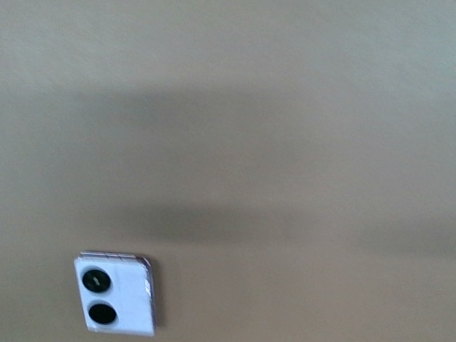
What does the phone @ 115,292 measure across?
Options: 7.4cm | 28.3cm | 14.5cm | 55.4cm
7.4cm

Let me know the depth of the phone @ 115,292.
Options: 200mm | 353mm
353mm

